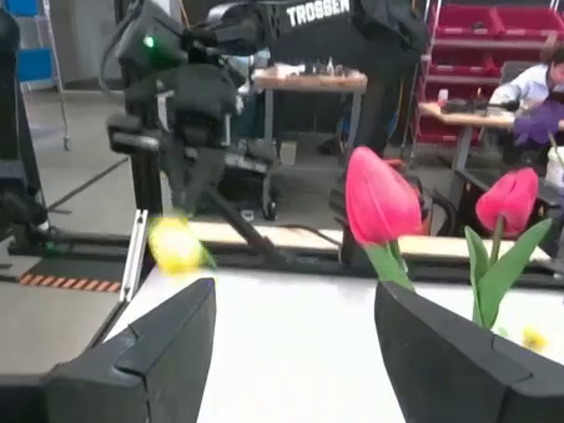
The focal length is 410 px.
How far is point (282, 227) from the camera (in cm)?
85.6
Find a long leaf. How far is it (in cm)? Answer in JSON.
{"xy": [498, 280], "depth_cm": 25.3}
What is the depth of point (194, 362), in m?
0.08
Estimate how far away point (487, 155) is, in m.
3.27
